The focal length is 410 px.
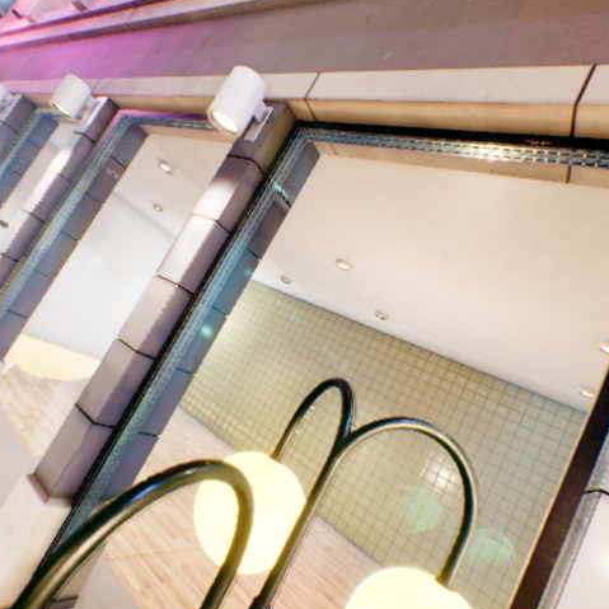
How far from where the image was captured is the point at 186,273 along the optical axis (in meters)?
2.99

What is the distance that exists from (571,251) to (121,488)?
4167mm

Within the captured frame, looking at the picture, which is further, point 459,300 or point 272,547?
point 459,300

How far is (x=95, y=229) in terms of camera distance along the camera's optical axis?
10.8 metres

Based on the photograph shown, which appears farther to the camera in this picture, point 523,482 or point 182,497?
point 523,482

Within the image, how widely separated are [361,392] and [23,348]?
7818 mm

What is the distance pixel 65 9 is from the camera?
635cm

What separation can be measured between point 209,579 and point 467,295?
4.60 meters

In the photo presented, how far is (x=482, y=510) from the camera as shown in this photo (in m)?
7.95

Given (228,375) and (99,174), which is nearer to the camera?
(99,174)

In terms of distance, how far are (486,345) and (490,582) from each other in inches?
168

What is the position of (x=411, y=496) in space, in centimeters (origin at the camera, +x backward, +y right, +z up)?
(-852, 214, -391)

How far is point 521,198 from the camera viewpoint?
3.25m

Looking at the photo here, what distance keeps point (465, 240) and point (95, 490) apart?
3.96 m

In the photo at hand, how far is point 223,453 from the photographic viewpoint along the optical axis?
31.6 feet

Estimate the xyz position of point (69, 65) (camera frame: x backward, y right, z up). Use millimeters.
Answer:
(-5823, -3540, 3586)

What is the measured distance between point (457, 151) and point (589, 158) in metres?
0.71

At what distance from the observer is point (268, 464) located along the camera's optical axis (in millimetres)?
1034

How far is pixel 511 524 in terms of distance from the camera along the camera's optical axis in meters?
7.70

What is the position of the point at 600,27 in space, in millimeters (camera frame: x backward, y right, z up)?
(-2283, 1567, 1477)

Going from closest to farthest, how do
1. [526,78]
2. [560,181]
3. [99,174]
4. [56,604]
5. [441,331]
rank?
[526,78]
[560,181]
[56,604]
[99,174]
[441,331]

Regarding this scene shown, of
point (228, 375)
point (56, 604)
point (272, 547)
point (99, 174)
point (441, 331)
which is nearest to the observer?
point (272, 547)

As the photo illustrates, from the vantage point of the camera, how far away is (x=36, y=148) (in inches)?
264
